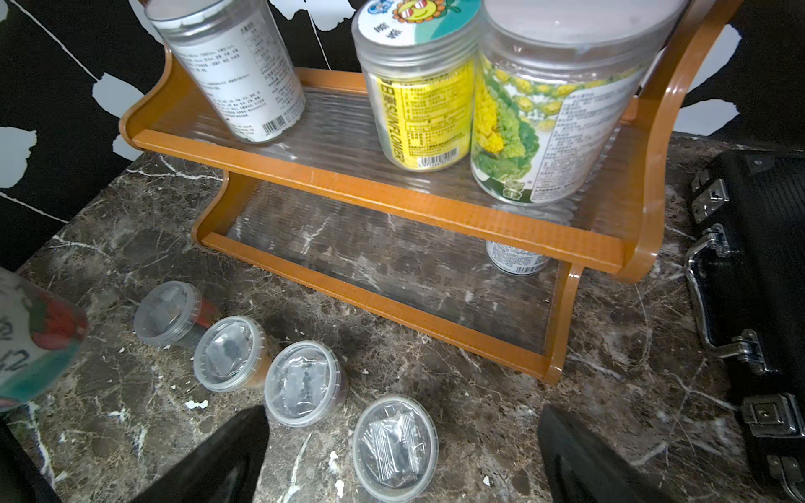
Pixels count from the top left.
**Question:** Where's the white-lid jar at (568, 55) relative to the claw, left or right?
A) left
B) right
**Answer:** B

**Question:** on the wrist cam picture how far up or down is the white-lid jar at (568, 55) from where the fingers aim
A) 4.2 inches up
B) 4.2 inches down
**Answer:** A

**Question:** How far should I advance the hand so its fingertips are level with the white-lid jar at (568, 55)?
A) 1.5 inches
B) 6.0 inches
C) 3.0 inches
**Answer:** C

